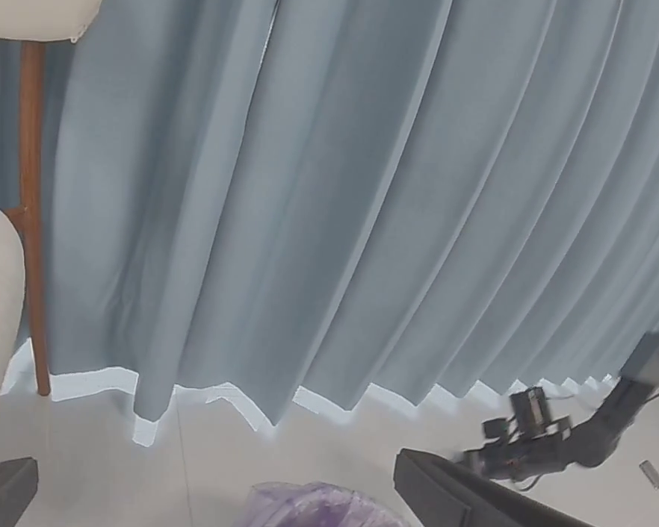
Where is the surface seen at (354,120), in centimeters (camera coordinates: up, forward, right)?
(20.5, 55.6, 4.2)

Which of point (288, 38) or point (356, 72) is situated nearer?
point (288, 38)

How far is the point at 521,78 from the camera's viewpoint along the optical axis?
1.906ft

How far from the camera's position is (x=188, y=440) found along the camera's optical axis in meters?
0.648

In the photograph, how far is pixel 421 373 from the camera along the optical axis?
3.051ft

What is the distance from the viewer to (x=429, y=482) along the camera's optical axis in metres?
0.083

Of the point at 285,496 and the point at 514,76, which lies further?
the point at 514,76

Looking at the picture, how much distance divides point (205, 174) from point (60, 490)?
0.532m

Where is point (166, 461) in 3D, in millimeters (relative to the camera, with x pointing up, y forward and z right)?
(-352, 586, -265)

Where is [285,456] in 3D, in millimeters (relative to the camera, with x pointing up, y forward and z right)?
(-383, 724, -72)

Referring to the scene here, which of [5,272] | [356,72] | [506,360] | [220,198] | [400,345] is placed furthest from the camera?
[506,360]

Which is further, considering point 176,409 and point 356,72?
point 176,409

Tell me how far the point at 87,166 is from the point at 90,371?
414mm

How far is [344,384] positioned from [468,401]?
0.513m

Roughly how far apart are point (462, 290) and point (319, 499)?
0.554 metres

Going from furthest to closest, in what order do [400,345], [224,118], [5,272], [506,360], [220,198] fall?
[506,360] > [400,345] > [220,198] > [224,118] > [5,272]

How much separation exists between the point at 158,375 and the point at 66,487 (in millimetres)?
241

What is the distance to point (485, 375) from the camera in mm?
1145

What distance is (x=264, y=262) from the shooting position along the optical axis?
64.5 cm

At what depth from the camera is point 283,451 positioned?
0.731m

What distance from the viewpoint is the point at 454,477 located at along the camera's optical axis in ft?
0.259

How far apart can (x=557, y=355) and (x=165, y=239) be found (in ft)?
4.208

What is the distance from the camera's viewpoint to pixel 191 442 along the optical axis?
0.648m
